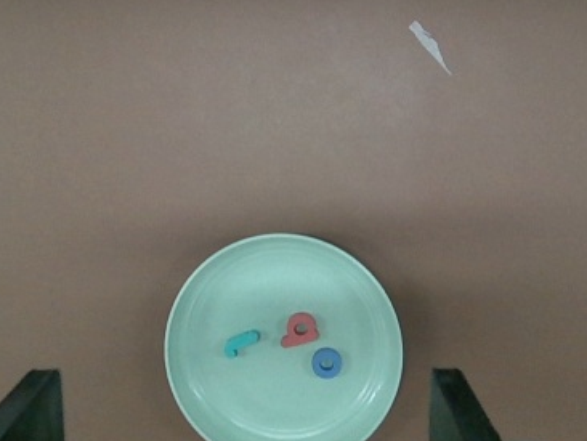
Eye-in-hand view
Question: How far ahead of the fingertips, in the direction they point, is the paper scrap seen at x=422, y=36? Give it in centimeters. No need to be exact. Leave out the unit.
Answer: 37

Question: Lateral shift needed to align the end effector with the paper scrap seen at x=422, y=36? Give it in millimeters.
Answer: 124 right

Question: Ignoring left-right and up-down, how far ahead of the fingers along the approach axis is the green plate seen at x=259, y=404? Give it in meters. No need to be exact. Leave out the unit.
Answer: 0.35

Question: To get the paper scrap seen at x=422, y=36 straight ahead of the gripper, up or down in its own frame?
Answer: up

